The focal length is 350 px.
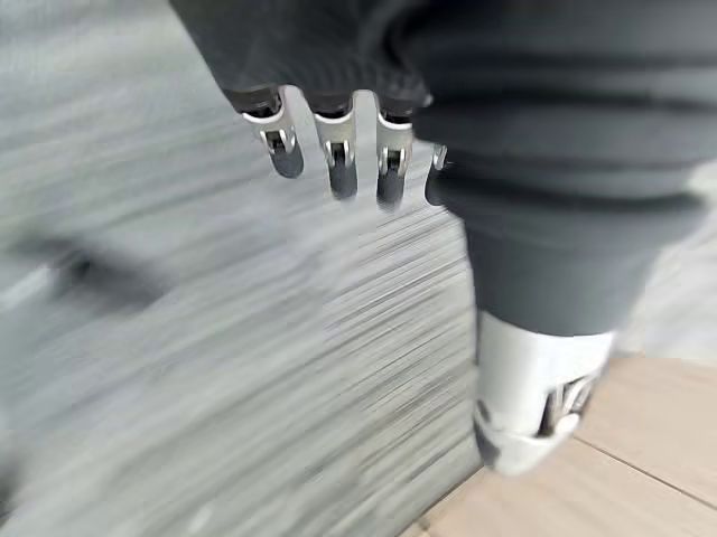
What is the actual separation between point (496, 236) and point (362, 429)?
2.346 ft

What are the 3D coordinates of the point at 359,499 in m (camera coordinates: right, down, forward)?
(-0.015, 0.462, 0.755)

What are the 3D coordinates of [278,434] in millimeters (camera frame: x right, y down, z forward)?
(-167, 283, 666)

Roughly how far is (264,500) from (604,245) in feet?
2.508

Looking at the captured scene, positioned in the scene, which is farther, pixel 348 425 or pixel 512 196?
pixel 348 425

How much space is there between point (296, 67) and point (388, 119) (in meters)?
0.109

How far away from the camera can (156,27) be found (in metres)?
0.508

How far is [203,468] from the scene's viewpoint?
2.023 ft

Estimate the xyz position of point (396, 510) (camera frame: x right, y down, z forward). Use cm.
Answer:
(6.9, 51.3, 79.7)

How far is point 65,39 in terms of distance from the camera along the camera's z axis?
1.544ft

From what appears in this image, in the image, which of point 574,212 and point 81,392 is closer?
point 574,212

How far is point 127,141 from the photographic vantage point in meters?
0.513

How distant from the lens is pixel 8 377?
19.38 inches

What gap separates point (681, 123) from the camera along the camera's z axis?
0.066 meters

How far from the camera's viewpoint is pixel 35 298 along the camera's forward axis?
19.46 inches

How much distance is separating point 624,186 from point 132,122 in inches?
24.78

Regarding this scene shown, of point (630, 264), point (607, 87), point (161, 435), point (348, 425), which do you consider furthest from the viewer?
point (348, 425)

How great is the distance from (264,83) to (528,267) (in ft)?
0.266

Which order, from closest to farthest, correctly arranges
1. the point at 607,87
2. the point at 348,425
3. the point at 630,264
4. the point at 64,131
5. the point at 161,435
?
the point at 607,87 → the point at 630,264 → the point at 64,131 → the point at 161,435 → the point at 348,425

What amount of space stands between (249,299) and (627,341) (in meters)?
1.092

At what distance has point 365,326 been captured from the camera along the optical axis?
0.708 metres

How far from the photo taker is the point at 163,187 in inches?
21.19

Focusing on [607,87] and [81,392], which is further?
[81,392]
